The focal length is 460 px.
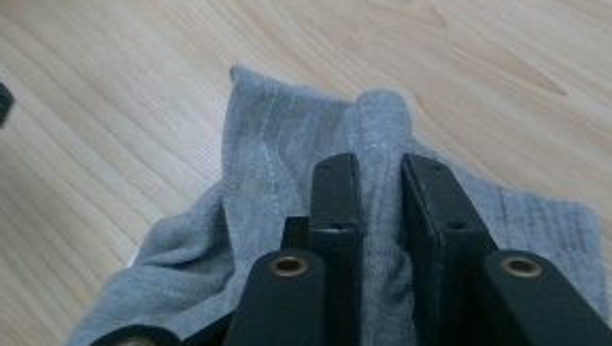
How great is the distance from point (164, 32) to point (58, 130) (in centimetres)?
7.4

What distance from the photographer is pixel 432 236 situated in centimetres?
7.4

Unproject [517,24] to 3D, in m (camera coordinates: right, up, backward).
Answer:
(0.117, 0.082, -0.245)

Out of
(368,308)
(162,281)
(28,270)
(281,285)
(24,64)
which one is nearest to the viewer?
(281,285)

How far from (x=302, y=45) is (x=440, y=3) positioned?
0.084m

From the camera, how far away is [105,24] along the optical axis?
257 mm

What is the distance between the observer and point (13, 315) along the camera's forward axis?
0.188 metres

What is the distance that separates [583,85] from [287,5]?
0.163 metres

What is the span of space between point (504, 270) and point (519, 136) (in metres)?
0.168

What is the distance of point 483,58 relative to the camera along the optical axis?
23.5 centimetres

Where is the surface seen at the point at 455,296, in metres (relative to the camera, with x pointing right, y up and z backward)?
(0.024, -0.020, -0.073)

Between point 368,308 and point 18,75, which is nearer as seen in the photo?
point 368,308

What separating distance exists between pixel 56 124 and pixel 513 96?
0.732ft

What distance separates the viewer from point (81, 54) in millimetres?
248

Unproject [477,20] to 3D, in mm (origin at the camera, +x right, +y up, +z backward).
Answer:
(95, 85, -247)

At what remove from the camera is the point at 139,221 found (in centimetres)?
20.3

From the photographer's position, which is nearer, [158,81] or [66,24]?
[158,81]

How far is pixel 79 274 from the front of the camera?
7.63 inches

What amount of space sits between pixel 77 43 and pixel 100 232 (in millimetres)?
112

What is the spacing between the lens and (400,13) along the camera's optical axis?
0.251 metres

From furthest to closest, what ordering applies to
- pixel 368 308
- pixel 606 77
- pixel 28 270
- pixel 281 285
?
pixel 606 77 > pixel 28 270 > pixel 368 308 > pixel 281 285

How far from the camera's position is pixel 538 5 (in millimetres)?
250

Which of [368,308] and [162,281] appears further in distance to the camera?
[162,281]
